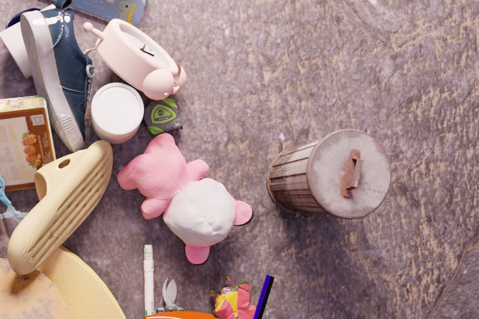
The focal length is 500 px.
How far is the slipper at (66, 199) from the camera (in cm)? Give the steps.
Opposite edges: (110, 143), (7, 260)
Physical span across the view ~ 23.4 cm
Span in the image = sqrt((110 - 7)**2 + (260 - 143)**2) = 156 px
Distance = focal length * physical span / span in the image = 500 * 23.4 / 156 = 75.0 cm
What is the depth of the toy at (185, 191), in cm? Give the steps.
Opposite edges: (138, 155), (224, 238)
Physical span across the view ~ 19.9 cm
Span in the image = sqrt((224 - 138)**2 + (238 - 155)**2) = 120 px
Distance = focal length * physical span / span in the image = 500 * 19.9 / 120 = 82.9 cm
